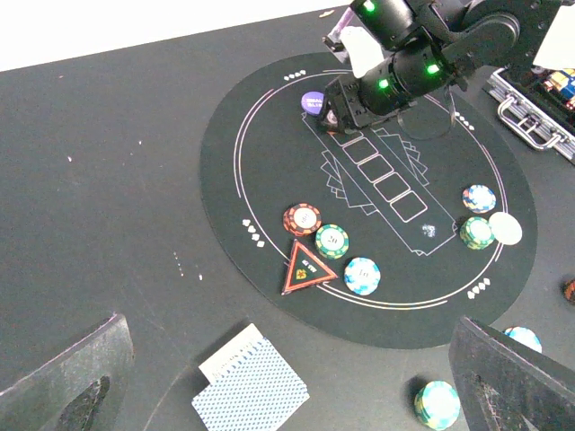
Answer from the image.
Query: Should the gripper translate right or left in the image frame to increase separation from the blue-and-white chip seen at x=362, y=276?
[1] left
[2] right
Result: 1
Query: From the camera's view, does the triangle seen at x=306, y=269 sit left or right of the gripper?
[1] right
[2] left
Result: 1
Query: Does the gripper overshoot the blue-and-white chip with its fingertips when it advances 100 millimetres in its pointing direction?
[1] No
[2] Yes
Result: 1
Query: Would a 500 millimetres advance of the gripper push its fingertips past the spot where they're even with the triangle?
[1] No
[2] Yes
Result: 2
